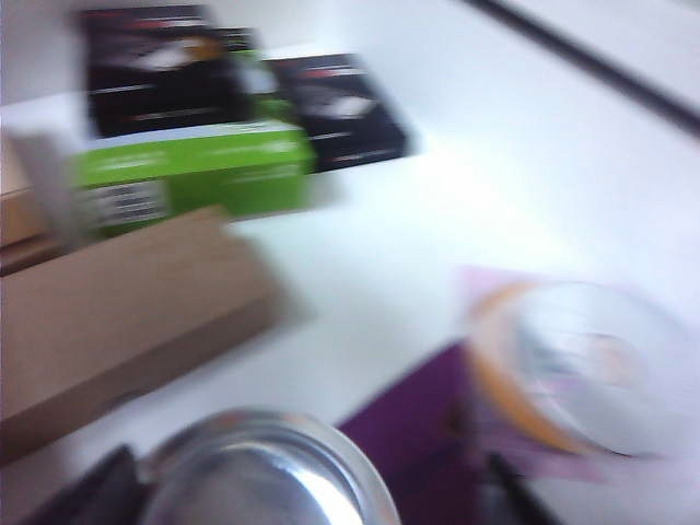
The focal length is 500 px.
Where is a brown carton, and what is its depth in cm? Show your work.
Location: (121, 317)
Edges: (76, 252), (148, 391)
Size in the image = sqrt((148 - 76)^2 + (391 - 252)^2) = 157 px
Real size ≈ 8.5 cm
Depth = focal length * real size / size in the image = 500 * 8.5 / 157 = 27.1 cm
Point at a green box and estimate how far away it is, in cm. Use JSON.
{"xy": [191, 168], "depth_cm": 31.8}
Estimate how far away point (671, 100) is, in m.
0.259
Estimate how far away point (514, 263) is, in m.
0.361
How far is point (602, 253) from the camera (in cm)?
32.2
